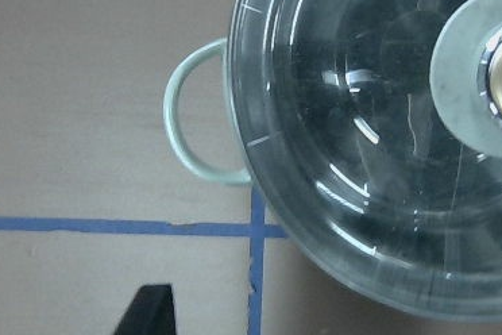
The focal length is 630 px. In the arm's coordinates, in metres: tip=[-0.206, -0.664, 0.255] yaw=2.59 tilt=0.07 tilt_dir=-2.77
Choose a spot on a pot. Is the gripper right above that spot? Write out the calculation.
Pot: at (478, 50)
Spot straight below the gripper: (329, 157)
Gap right in the picture: about 0.054 m
Gap up in the picture: about 0.063 m
Picture right, in the arm's axes = (cos(yaw), sin(yaw)) = (cos(2.59), sin(2.59)) = (-0.852, 0.524)
Picture up, in the arm's axes = (-sin(yaw), cos(yaw)) = (-0.524, -0.852)
Move = gap right * picture right + gap up * picture up = 0.054 * (-0.852, 0.524) + 0.063 * (-0.524, -0.852) = (-0.079, -0.025) m
Goal = tip + move = (-0.206, -0.664) + (-0.079, -0.025) = (-0.285, -0.689) m
Length of the move = sqrt((-0.079)^2 + (-0.025)^2) = 0.083 m
Lined up (within 0.02 m)? 0.083 >= 0.02, so no
